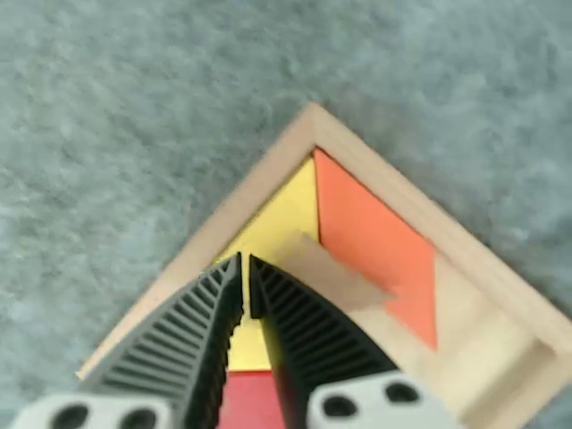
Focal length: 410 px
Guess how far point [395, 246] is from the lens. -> 121mm.
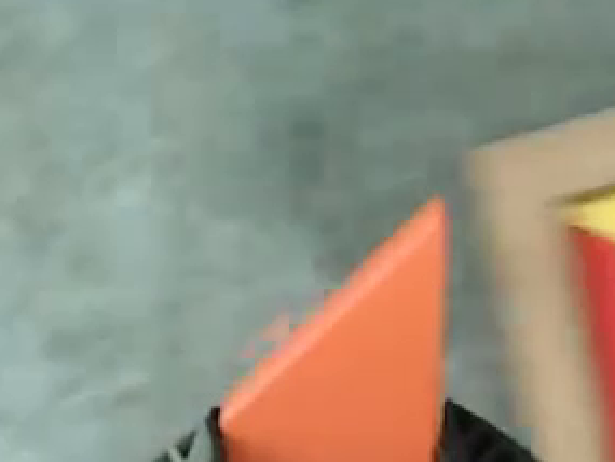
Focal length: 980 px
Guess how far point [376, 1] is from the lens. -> 139mm.
